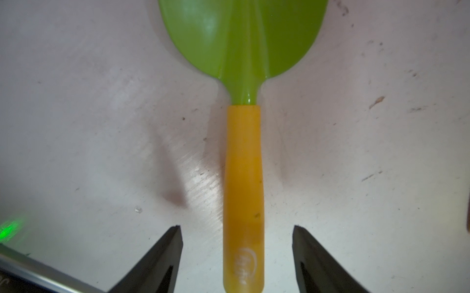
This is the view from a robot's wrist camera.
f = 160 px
Lateral shift needed to align the end effector with the shovel at (242, 177)?
Answer: 0.4 cm to the right
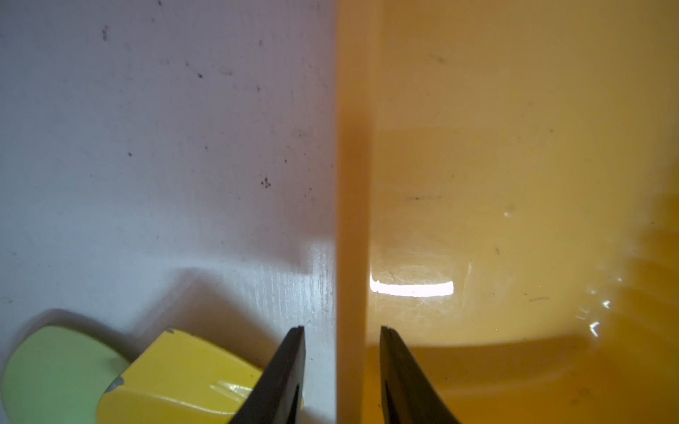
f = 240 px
Lateral shift needed to align the end effector with the yellow blade at (176, 375)?
A. 7.9 cm to the left B. 7.9 cm to the right
Answer: A
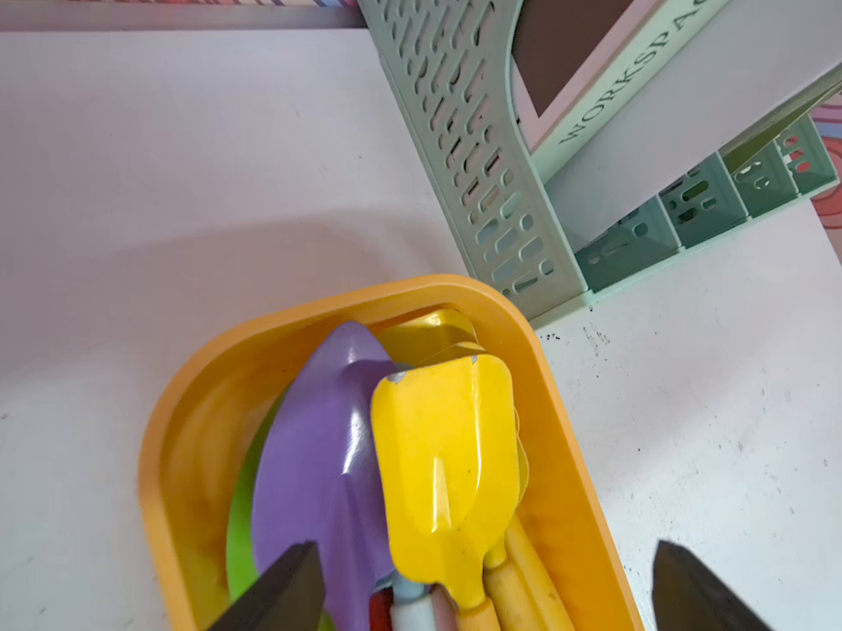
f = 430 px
Lateral shift needed to align the end effector with the yellow shovel at (445, 455)?
Answer: 1.6 cm to the left
